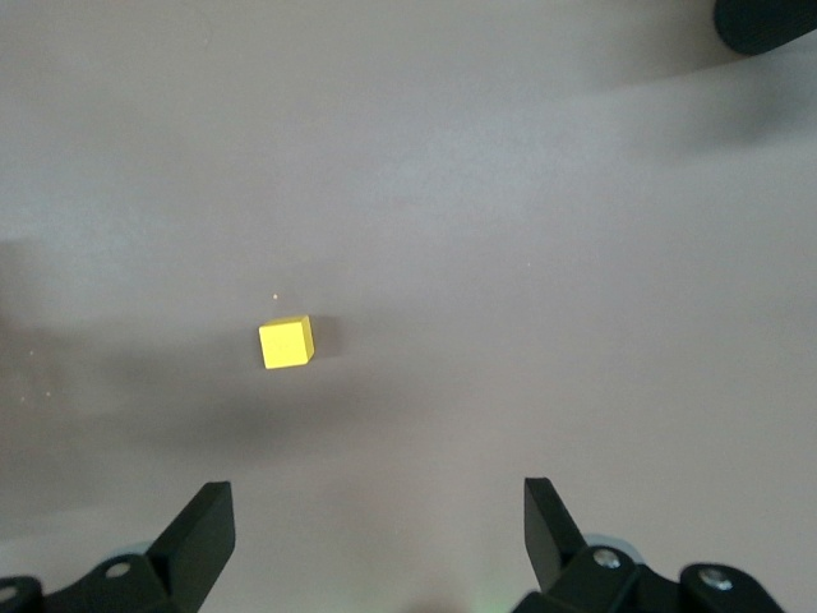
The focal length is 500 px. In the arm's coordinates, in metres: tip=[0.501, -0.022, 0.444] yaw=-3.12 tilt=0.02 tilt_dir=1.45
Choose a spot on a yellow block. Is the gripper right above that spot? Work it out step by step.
Yellow block: pixel (287, 345)
Where the gripper would land: (400, 307)
Offset right in the picture ≈ -0.126 m
Offset up in the picture ≈ -0.033 m
Picture right, in the arm's axes = (cos(yaw), sin(yaw)) = (cos(-3.12), sin(-3.12)) = (-1.000, -0.022)
Picture up, in the arm's axes = (-sin(yaw), cos(yaw)) = (0.022, -1.000)
Move = offset right * picture right + offset up * picture up = -0.126 * (-1.000, -0.022) + (-0.033) * (0.022, -1.000) = (0.125, 0.036) m
Target = tip + move = (0.501, -0.022) + (0.125, 0.036) = (0.626, 0.014) m
Distance to move = sqrt(0.125^2 + 0.036^2) = 0.130 m
Lined up (within 0.02 m)? 0.130 >= 0.02, so no
